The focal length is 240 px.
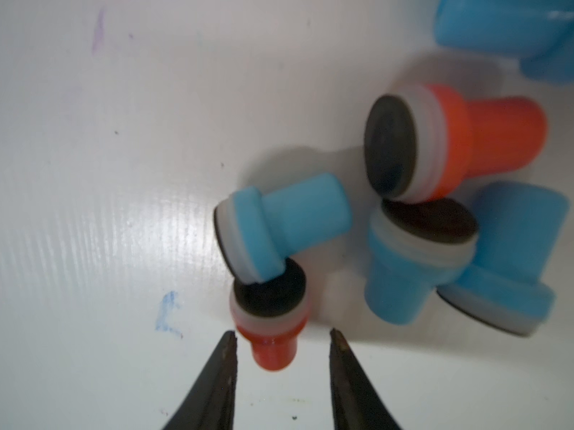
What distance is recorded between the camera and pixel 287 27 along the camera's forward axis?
6.8 centimetres

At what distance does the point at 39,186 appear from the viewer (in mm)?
89

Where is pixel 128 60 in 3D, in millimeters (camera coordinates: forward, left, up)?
(73, 49, 45)

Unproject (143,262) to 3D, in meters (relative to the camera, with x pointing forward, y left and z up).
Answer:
(0.098, 0.059, -0.018)

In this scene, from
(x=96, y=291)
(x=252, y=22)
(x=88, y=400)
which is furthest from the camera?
(x=88, y=400)

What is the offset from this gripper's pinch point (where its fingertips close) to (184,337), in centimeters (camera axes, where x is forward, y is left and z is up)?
(1.5, 4.6, -0.3)

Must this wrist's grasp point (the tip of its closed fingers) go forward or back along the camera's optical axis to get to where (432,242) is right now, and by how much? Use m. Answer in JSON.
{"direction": "back", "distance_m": 0.038}

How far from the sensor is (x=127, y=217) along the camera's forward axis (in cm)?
9.1

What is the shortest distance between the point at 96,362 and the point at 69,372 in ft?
0.057

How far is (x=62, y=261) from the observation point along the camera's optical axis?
0.099 metres

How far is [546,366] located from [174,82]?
0.181m

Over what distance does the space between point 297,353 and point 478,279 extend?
78 mm

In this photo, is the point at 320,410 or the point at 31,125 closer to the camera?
the point at 31,125

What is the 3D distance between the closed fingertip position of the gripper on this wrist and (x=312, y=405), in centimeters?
4.9

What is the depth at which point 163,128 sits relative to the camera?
3.13 inches

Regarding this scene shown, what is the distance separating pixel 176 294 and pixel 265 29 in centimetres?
9.7

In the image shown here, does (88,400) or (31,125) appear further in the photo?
(88,400)

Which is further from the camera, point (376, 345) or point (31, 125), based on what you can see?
point (376, 345)

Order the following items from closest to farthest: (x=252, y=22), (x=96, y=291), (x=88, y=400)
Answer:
(x=252, y=22) → (x=96, y=291) → (x=88, y=400)

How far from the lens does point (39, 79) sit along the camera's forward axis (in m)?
0.076

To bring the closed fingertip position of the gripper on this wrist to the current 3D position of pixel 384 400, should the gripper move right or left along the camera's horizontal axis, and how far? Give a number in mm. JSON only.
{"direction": "right", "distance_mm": 48}

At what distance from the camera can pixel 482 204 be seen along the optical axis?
7.0 centimetres

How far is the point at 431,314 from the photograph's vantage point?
10.0cm

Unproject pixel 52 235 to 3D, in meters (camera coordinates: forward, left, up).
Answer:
(0.095, 0.094, -0.008)

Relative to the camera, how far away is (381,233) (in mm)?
64

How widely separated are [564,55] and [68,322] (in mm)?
186

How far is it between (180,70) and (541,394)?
7.62 inches
